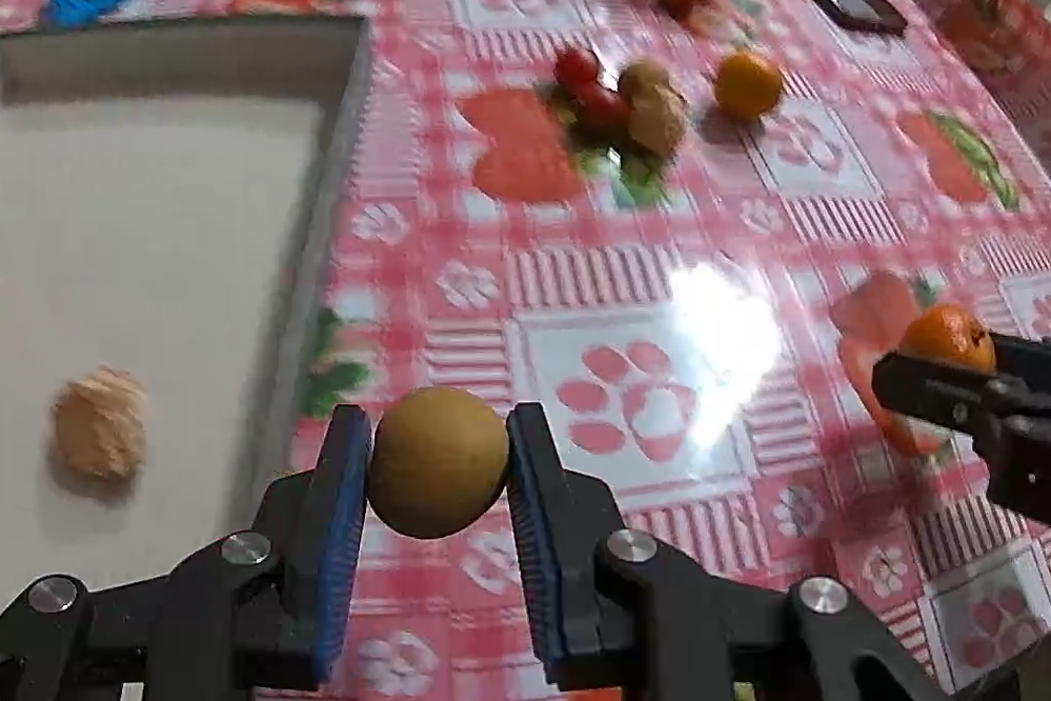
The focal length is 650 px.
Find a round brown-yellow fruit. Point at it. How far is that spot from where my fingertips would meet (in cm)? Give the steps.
Where the fingertips would meet: at (433, 430), depth ≈ 13.1 cm
Round brown-yellow fruit: at (439, 458), depth ≈ 10.0 cm
Forward = object depth − fingertip depth = 10.0 − 13.1 = -3.1 cm
Right of the fingertips ≈ 0.1 cm
Down from the fingertips ≈ -0.3 cm
Distance = √(forward² + right² + down²) = √((-3.1)² + 0.1² + (-0.3)²) = 3.1 cm
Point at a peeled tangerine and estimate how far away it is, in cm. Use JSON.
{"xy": [100, 426], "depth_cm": 15.4}
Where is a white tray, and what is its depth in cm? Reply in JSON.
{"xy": [199, 69], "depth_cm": 27.6}
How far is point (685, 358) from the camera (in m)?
0.202
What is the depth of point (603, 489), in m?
0.090
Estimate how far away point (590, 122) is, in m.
0.260
